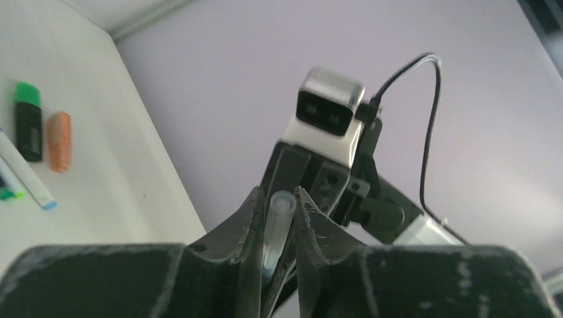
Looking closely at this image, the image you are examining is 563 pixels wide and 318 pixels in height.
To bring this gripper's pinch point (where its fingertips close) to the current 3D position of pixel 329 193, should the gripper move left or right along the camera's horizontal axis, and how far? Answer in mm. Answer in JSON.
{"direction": "right", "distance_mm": 34}

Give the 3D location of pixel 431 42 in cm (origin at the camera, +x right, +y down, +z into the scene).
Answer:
(37.1, -29.7, 70.9)

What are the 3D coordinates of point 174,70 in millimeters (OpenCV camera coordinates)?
(-279, -233, 733)

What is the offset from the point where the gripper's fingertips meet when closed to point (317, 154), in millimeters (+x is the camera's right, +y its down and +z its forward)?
(28, -22, 66)

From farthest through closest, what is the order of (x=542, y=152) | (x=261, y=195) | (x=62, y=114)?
(x=542, y=152) → (x=62, y=114) → (x=261, y=195)

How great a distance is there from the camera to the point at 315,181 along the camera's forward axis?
202 mm

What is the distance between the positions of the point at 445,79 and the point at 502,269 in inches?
31.53

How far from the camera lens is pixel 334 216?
236mm

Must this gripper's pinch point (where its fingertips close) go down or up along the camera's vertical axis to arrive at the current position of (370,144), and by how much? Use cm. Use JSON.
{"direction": "up", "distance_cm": 3.5}

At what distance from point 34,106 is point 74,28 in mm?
302

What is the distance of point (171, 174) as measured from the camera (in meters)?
0.646

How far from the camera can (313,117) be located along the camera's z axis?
20.9cm

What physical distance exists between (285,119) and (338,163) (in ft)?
1.688

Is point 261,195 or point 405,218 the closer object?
point 261,195

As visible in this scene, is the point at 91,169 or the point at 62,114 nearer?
the point at 62,114

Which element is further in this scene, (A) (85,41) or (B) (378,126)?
(A) (85,41)

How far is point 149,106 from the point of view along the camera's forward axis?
2.397 feet

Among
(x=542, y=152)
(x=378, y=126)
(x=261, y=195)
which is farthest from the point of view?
(x=542, y=152)

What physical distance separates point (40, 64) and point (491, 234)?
962 millimetres

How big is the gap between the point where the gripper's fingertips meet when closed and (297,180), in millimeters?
56

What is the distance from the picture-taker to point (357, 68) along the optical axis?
716 millimetres

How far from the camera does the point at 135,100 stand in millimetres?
652

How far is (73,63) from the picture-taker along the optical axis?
485 mm

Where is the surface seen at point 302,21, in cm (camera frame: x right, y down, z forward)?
(4.9, -35.5, 72.5)

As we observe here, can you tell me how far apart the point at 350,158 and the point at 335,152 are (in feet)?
0.045

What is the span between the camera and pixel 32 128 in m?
0.323

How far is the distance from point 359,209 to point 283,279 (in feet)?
0.477
